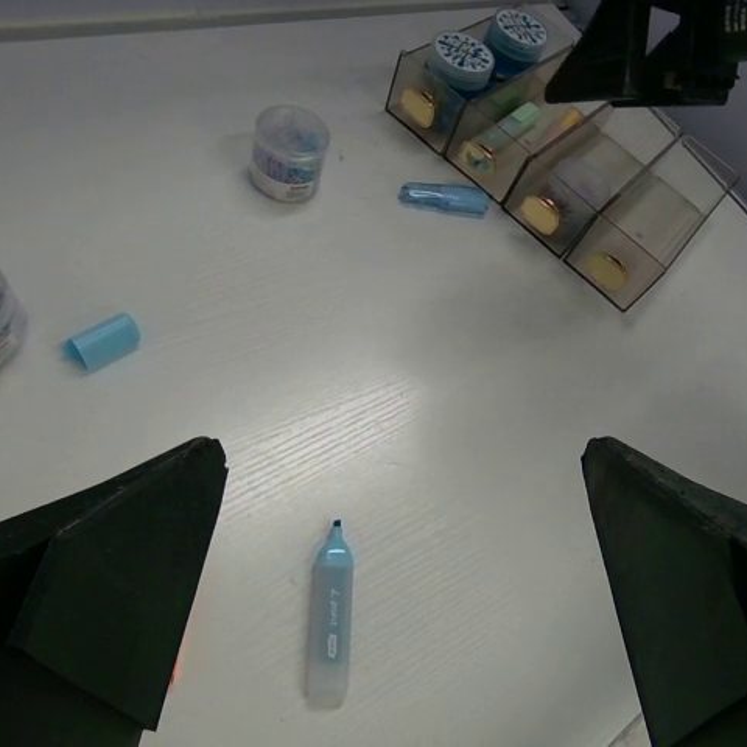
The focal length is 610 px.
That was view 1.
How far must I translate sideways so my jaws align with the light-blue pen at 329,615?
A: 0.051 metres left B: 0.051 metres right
A: 0.051 metres left
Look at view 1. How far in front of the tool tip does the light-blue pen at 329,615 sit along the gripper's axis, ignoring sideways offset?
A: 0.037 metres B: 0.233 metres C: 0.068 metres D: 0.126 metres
A: 0.037 metres
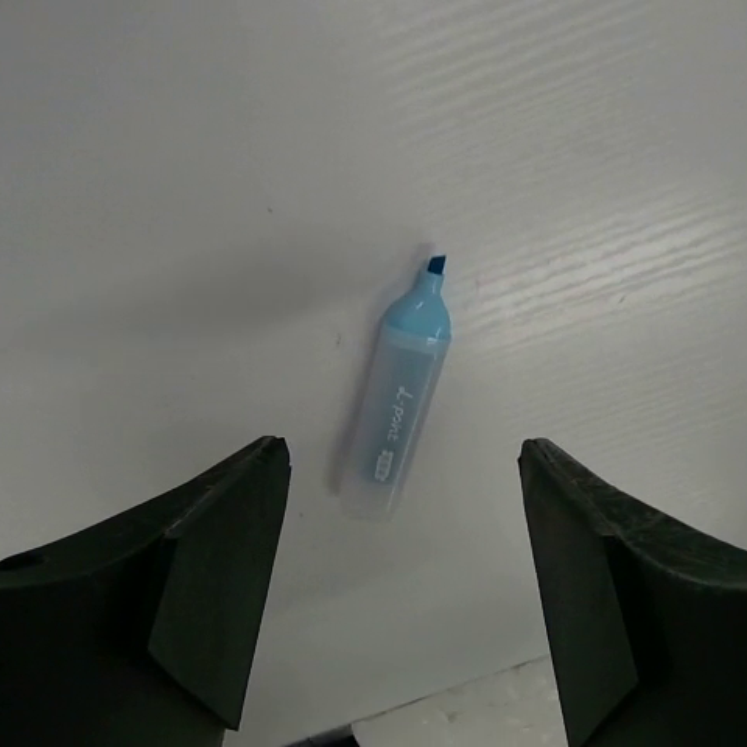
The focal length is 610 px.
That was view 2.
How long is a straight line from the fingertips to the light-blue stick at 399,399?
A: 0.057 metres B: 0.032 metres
A: 0.057 metres
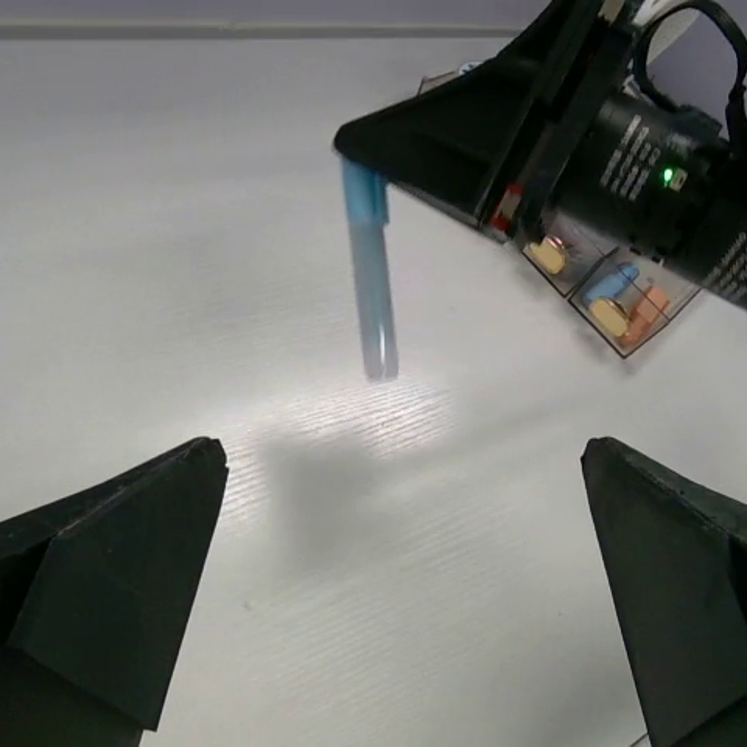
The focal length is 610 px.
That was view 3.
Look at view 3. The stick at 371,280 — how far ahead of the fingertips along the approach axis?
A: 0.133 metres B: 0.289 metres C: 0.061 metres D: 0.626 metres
A: 0.133 metres
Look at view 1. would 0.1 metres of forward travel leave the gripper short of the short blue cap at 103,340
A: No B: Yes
B: Yes
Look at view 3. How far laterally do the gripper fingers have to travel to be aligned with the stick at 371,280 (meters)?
0.019 metres left
